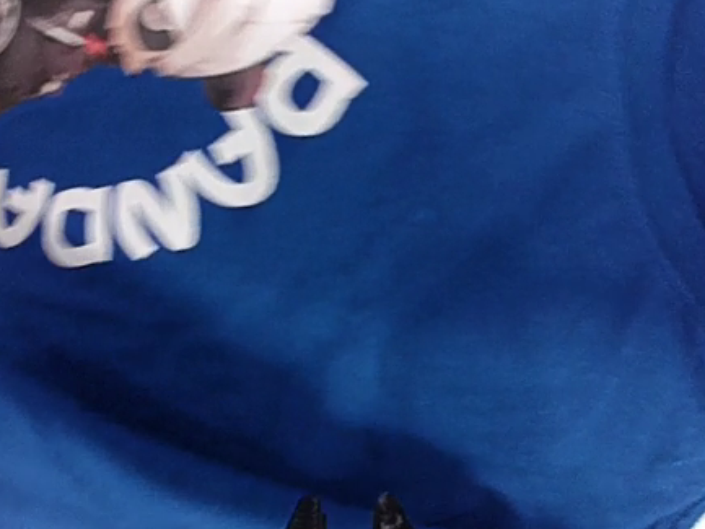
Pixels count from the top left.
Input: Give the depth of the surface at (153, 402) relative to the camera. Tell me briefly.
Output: Estimated at 17.5 cm.
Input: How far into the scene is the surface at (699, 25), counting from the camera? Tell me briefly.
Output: Somewhere near 14.1 cm.
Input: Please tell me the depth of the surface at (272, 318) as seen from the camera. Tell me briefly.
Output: Roughly 16.7 cm.
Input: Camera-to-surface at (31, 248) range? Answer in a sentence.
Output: I'd say 17.4 cm.
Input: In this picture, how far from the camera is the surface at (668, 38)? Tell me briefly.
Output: 14.4 cm or so.
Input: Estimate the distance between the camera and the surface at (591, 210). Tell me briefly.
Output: Roughly 15.4 cm.
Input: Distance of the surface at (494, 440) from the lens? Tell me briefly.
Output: 16.3 cm or so.
